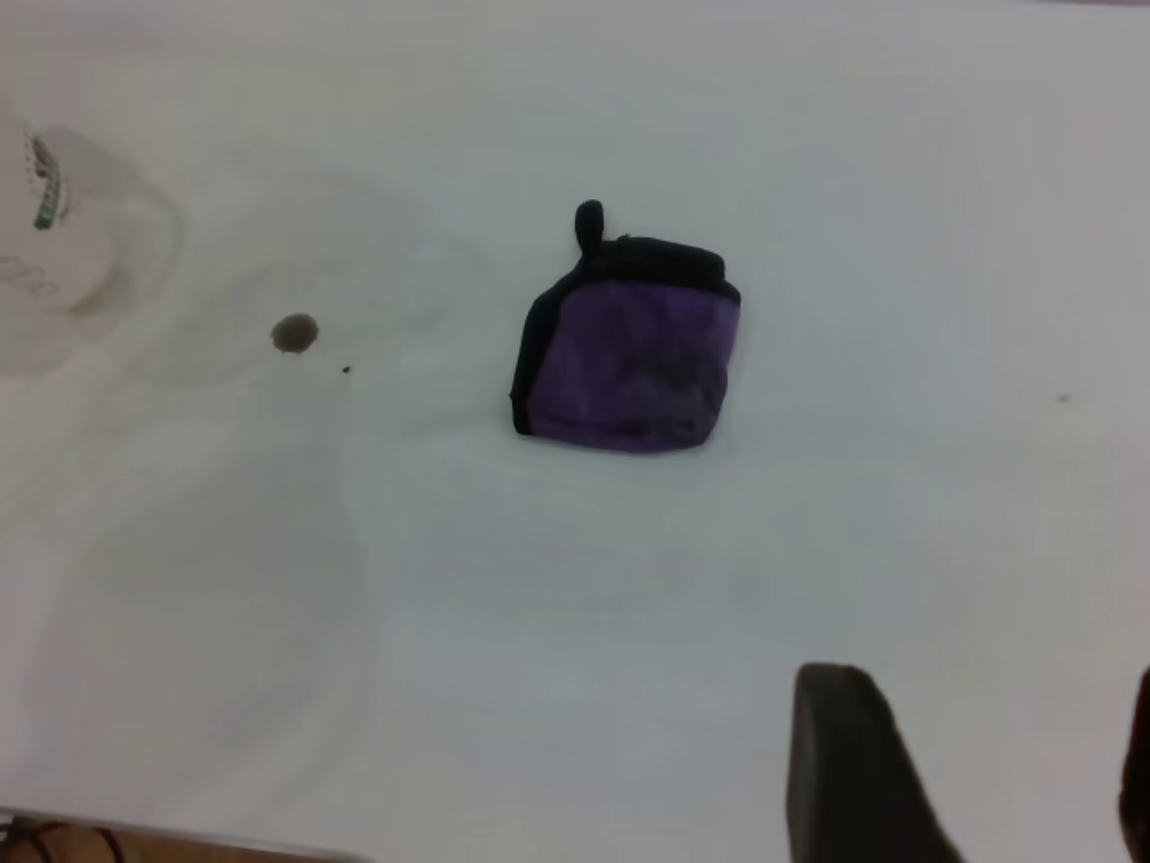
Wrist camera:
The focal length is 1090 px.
If a grasp were aimed at the exact centre of this view, on which side of the gripper would the stain be, right or left?
a. right
b. left
-> b. left
If this photo were rotated 180 degrees, which side of the stain would the rag be on: right or left?
a. right
b. left
-> b. left
